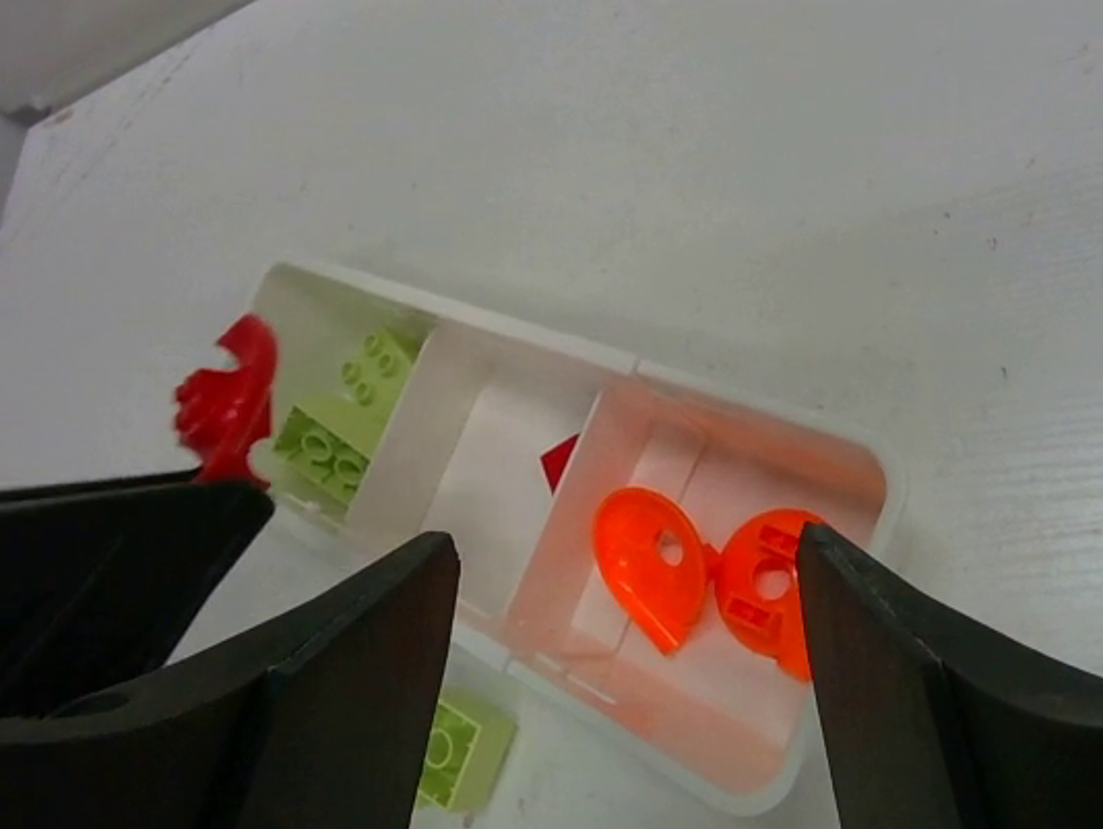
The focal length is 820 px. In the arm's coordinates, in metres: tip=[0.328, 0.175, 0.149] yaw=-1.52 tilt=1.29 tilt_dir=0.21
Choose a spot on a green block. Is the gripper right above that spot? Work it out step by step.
Green block: pixel (469, 732)
Going straight down, the gripper lands at: (835, 633)
Offset right in the image ≈ -0.130 m
Offset up in the image ≈ -0.027 m
Image right, in the arm's axes = (cos(yaw), sin(yaw)) = (cos(-1.52), sin(-1.52)) = (0.051, -0.999)
Image up, in the arm's axes = (-sin(yaw), cos(yaw)) = (0.999, 0.051)
Move = offset right × image right + offset up × image up = -0.130 × (0.051, -0.999) + (-0.027) × (0.999, 0.051) = (-0.034, 0.128) m
New position = tip + move = (0.328, 0.175) + (-0.034, 0.128) = (0.294, 0.303) m
Length of the move = √((-0.034)² + 0.128²) = 0.132 m
Lined up (within 0.02 m)? 0.132 ≥ 0.02, so no
